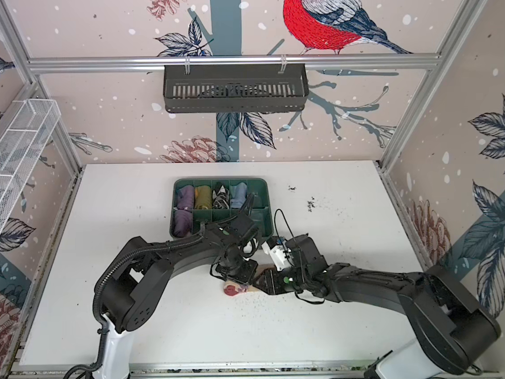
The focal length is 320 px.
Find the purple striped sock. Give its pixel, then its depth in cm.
(182, 219), 98.0 cm
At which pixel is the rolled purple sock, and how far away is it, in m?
(184, 195), 1.060 m
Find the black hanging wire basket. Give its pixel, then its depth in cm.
(281, 91), 94.4 cm
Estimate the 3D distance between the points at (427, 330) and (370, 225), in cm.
64.2
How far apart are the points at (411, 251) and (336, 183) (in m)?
0.325
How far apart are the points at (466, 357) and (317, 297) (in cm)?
27.7
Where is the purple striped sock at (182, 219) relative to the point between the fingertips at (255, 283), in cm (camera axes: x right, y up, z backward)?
-21.1, 16.9, -8.0
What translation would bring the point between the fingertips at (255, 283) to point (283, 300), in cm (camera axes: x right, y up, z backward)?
7.5, -4.6, 0.4
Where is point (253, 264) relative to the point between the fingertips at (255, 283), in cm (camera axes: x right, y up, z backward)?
-1.5, 6.6, 7.0
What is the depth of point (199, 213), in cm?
102.8
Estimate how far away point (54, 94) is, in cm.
103.1
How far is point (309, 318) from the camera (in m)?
0.862
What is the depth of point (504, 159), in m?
0.733
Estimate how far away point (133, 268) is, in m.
0.566
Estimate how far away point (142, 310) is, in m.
0.513
